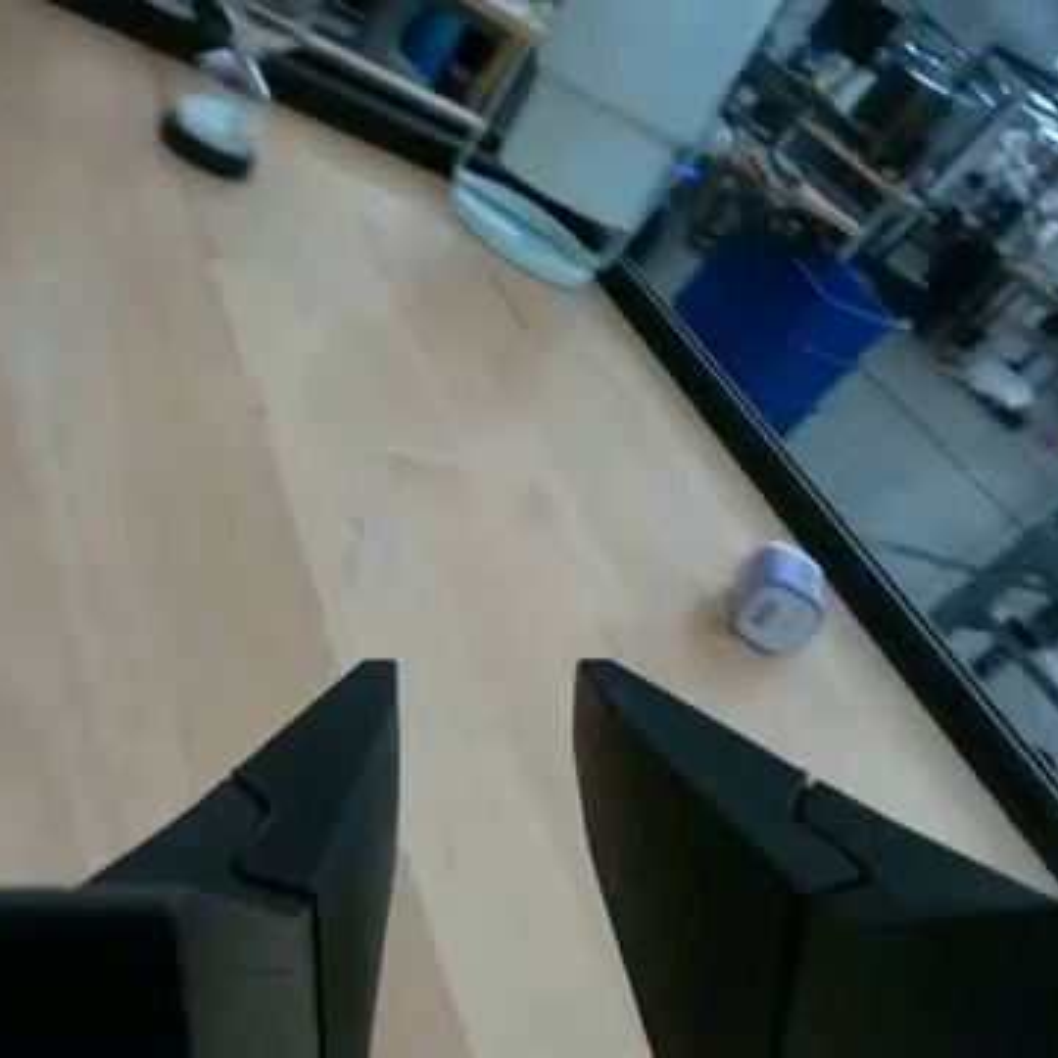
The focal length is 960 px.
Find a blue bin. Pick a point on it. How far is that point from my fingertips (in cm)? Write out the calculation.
Where the fingertips would meet: at (485, 697), depth ≈ 10.9 cm
Blue bin: at (783, 312), depth ≈ 296.3 cm
Ahead = object depth - fingertip depth = 296.3 - 10.9 = 285.4 cm
Right of the fingertips ≈ 120.6 cm
Down from the fingertips ≈ -70.9 cm
Distance = √(ahead² + right² + down²) = √(285.4² + 120.6² + (-70.9)²) = 317.8 cm
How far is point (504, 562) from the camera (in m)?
0.323
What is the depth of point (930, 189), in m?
4.681
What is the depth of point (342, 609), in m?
0.263
